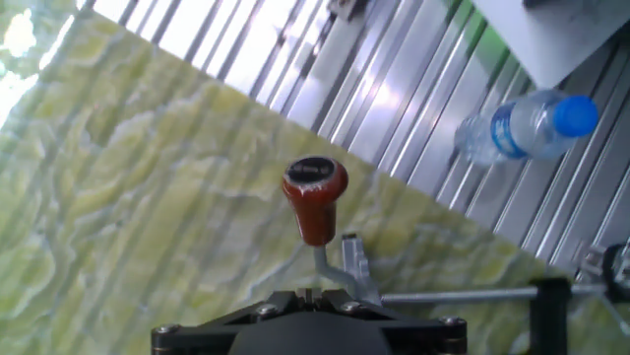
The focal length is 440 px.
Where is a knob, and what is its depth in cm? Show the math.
Pixel: (316, 176)
Endpoints: (283, 192), (335, 205)
Apparent size = √((335 − 283)² + (205 − 192)²) = 54 px
True size ≈ 3.7 cm
Depth = focal length × true size ÷ apparent size = 440 × 3.7 ÷ 54 = 30.1 cm
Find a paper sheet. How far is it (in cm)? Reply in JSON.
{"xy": [554, 34], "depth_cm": 48.1}
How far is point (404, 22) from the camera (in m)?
0.520
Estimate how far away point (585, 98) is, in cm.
34.9
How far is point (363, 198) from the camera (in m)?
0.513
